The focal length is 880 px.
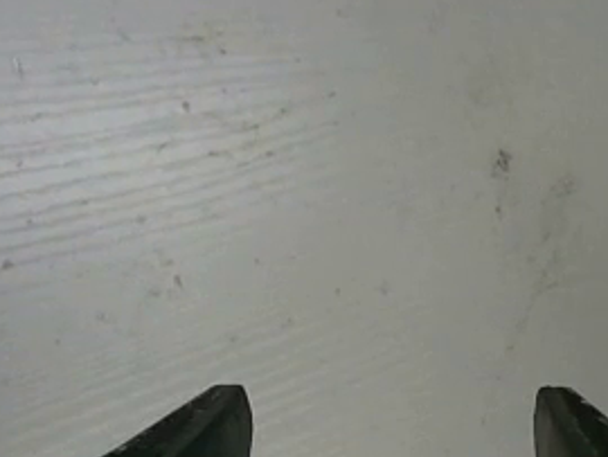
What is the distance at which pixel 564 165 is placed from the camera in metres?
0.330

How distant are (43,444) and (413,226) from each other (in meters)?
0.133

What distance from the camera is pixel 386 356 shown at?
277 mm

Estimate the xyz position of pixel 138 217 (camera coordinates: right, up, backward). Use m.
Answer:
(-0.044, 0.003, -0.249)

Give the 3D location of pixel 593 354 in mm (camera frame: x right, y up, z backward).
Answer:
(110, -48, -320)

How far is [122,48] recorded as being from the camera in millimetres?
256

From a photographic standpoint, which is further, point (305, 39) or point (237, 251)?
point (305, 39)

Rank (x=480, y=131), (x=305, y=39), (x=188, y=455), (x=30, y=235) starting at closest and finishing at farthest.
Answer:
(x=188, y=455) < (x=30, y=235) < (x=305, y=39) < (x=480, y=131)

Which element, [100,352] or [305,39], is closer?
[100,352]

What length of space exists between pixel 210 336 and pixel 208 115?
6.4 cm

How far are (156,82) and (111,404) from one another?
91 millimetres

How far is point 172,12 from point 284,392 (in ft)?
0.376

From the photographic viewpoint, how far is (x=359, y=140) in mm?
287

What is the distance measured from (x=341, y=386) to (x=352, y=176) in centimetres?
6.7

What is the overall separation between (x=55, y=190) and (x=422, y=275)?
0.118 m

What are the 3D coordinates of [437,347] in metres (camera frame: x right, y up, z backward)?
(0.045, -0.040, -0.287)

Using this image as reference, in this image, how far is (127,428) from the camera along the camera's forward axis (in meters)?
0.236

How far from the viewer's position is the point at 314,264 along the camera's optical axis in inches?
10.67

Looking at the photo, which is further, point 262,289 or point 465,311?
point 465,311

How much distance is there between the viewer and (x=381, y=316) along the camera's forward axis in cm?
27.9

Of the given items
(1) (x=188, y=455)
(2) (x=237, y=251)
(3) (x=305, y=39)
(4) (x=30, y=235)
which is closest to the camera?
(1) (x=188, y=455)

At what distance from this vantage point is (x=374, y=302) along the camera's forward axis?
279 mm

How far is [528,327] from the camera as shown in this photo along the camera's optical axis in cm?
30.8
